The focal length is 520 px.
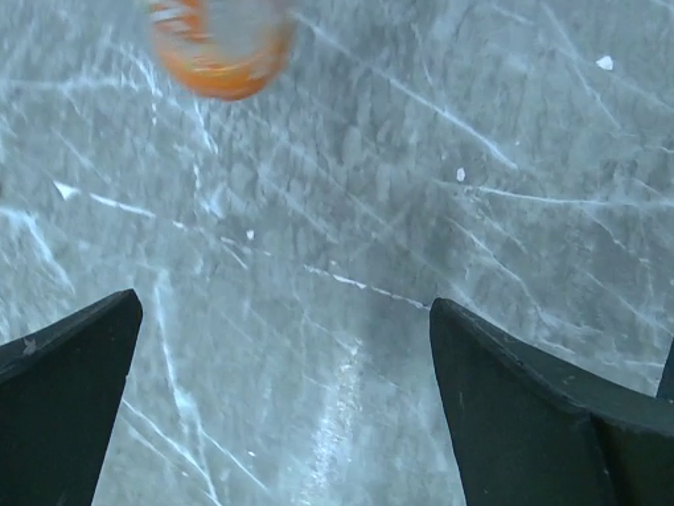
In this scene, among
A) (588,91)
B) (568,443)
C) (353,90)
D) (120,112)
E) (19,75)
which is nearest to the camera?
(568,443)

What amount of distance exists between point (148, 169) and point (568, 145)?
11.22 inches

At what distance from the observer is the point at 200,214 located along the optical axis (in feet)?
1.19

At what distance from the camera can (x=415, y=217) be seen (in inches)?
12.95

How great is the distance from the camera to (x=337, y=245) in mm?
337

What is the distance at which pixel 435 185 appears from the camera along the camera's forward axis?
32.9cm

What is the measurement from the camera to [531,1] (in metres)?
0.33

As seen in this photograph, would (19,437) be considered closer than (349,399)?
Yes

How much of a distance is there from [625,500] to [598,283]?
0.842 feet

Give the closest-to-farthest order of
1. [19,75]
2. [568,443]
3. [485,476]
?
[568,443] < [485,476] < [19,75]

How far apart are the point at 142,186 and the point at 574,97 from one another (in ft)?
0.97

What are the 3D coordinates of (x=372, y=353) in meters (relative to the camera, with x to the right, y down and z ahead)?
(0.021, 0.062, 0.323)

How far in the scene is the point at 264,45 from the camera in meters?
0.21

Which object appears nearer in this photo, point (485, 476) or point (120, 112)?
point (485, 476)

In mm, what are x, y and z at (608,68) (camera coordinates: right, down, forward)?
(162, -111, 316)

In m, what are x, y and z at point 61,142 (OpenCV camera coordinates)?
(-0.221, -0.089, 0.398)

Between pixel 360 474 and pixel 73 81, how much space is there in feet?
1.21

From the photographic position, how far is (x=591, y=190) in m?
0.31

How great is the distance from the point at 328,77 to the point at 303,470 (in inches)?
10.21

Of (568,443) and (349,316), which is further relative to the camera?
(349,316)

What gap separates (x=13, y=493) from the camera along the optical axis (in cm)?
8.5

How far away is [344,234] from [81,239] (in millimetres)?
204

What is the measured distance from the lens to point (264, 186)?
35.4 centimetres
